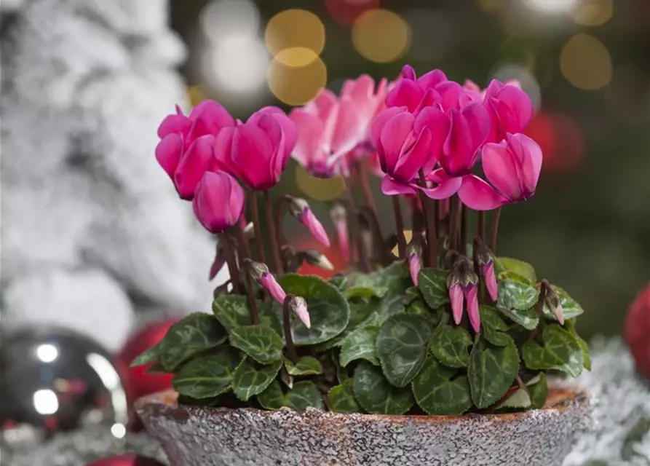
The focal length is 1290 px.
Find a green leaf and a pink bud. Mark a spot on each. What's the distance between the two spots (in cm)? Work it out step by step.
Green leaf: pixel (491, 371), depth: about 62.7 cm
Pink bud: pixel (218, 202), depth: about 62.3 cm
Offset in the image plane: about 15.6 cm
Depth offset = 62.7 - 62.3 = 0.4 cm
Distance = sqrt(offset in the image plane^2 + depth offset^2) = sqrt(15.6^2 + 0.4^2) = 15.6 cm
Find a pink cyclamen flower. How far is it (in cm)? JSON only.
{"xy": [336, 125], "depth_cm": 71.4}
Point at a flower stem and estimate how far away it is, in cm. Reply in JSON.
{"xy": [247, 276], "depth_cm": 65.0}
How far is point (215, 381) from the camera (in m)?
0.651
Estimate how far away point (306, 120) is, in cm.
70.8
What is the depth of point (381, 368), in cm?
64.1
